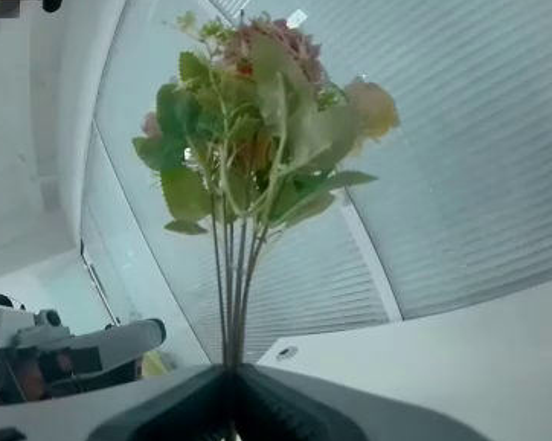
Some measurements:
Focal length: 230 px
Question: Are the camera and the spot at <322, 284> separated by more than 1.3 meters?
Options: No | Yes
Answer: No

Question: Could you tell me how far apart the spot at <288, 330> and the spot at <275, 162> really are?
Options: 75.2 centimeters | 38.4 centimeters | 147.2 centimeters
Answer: 75.2 centimeters

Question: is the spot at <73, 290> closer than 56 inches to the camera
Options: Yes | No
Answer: No

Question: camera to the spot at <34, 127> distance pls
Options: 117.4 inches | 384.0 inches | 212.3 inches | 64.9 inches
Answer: 64.9 inches

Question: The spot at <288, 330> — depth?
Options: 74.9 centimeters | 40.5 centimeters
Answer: 74.9 centimeters

